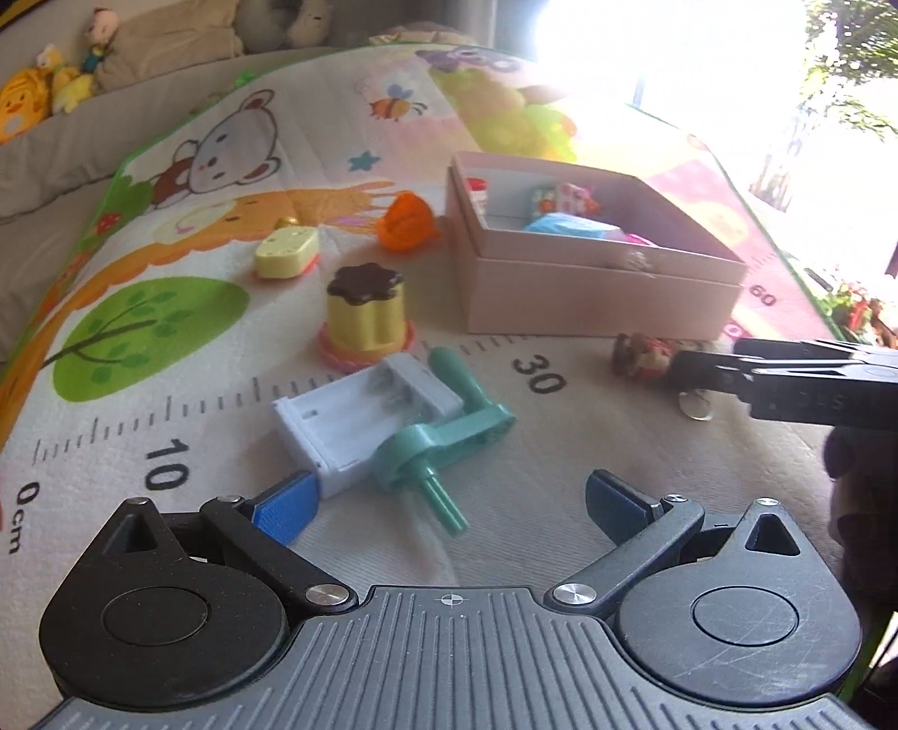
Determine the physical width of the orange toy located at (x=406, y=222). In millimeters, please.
Roughly 52 millimeters.
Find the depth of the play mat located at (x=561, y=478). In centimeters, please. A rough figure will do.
Roughly 18 centimeters.
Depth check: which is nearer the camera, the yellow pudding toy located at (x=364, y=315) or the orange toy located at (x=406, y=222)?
The yellow pudding toy.
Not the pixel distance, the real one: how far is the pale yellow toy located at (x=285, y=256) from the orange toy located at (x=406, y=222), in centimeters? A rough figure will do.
Roughly 11 centimeters.
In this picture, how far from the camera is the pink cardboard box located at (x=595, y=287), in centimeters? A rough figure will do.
Roughly 24 centimeters.
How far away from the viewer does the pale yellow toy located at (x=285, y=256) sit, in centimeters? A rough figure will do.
Roughly 26 centimeters.
